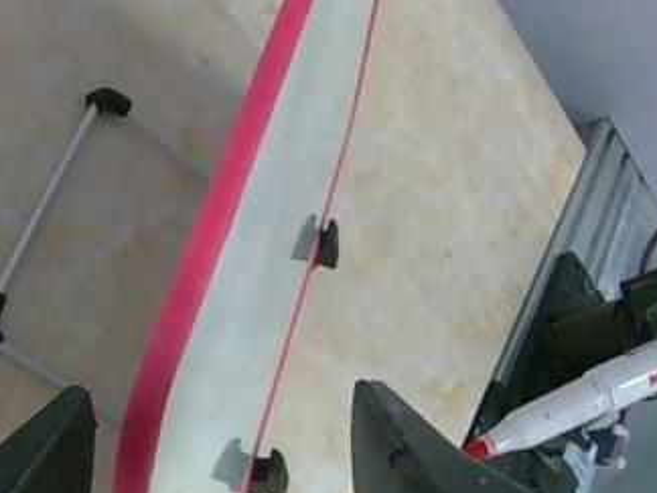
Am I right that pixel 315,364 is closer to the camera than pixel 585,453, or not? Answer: Yes.
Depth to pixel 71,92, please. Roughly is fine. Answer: 439 mm.
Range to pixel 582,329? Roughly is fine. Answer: 675 mm.
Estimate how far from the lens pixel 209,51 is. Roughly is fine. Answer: 525 mm.
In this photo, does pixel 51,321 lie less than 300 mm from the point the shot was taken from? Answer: No.
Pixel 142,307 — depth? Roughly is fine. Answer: 435 mm.
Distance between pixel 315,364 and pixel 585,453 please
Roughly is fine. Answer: 300 mm.
